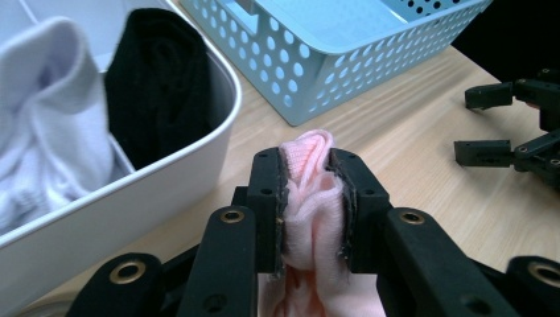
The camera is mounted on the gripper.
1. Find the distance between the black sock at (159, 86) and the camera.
13.4 centimeters
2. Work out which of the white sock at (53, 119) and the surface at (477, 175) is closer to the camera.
The white sock at (53, 119)
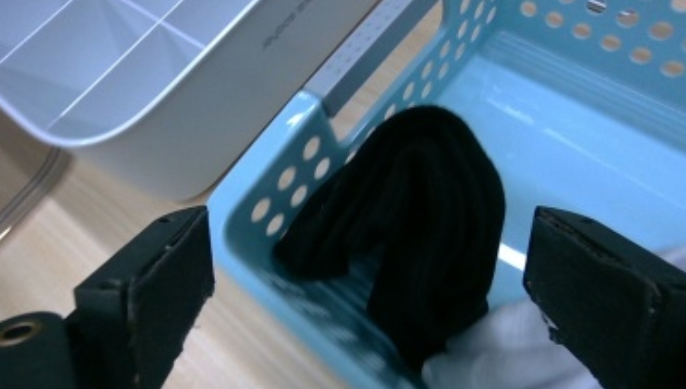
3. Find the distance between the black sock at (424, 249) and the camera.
12.9 centimeters
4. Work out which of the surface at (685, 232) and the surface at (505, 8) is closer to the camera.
The surface at (685, 232)
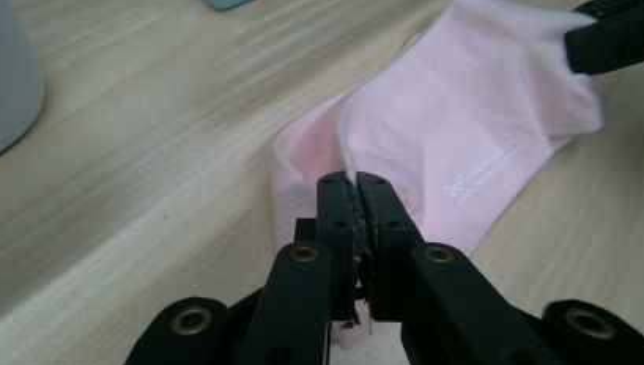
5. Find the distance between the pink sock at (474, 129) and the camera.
15.8 centimeters
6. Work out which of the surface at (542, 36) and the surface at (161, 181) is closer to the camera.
The surface at (161, 181)
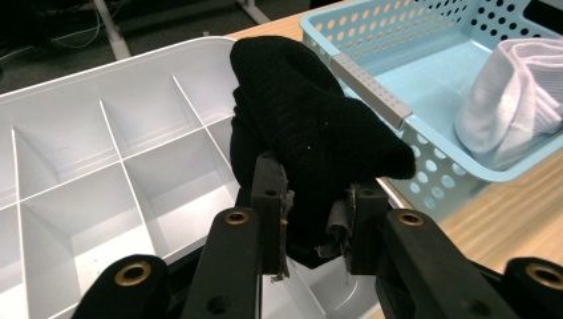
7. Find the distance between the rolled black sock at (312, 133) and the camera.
9.2 centimeters
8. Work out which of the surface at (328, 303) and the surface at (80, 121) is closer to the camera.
The surface at (328, 303)
